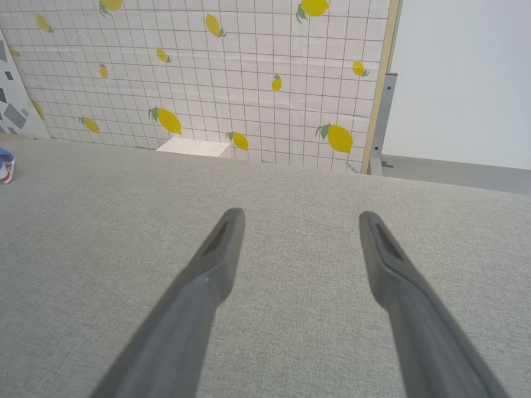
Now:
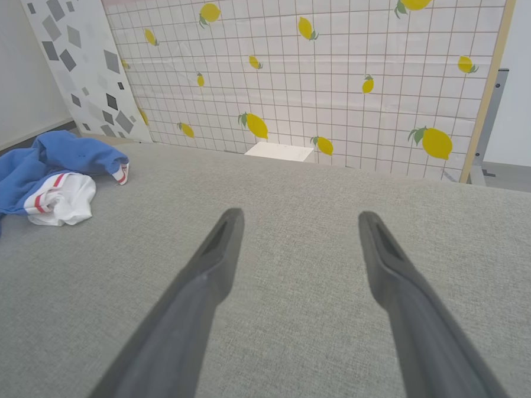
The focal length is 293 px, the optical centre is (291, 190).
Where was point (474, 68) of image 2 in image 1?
[366, 72]
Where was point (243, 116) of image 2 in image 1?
[154, 111]
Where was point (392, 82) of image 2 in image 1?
[298, 82]
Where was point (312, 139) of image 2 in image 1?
[227, 134]
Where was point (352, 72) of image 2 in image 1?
[261, 70]
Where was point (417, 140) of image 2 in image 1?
[323, 135]
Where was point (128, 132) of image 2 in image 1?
[20, 127]
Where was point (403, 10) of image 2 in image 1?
[303, 15]
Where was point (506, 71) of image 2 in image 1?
[395, 76]
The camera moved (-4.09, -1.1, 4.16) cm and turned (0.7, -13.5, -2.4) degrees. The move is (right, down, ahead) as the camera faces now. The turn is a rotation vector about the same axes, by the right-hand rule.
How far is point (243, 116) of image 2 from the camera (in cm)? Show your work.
Same point in image 1: (154, 111)
Lens distortion: small
Corrected for the turn = (154, 111) rotated by (-0.7, 13.5, 2.4) degrees = (234, 117)
Disparity in x = 234 - 243 = -9 px, too small to triangulate
Depth ~ 104.6 cm
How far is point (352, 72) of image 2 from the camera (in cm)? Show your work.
Same point in image 1: (261, 70)
Lens distortion: small
Corrected for the turn = (261, 70) rotated by (-0.7, 13.5, 2.4) degrees = (335, 74)
Disparity in x = 335 - 352 = -17 px
Pixels from centre = 335 - 291 = 44 px
Depth = (focal length * move right - pixels from centre * move ahead) / disparity = (293 * (-4.09) - 44 * 4.16) / (-17) = (-1198.37 - 183.04) / (-17) = -1381.41 / (-17) = 81.3 cm
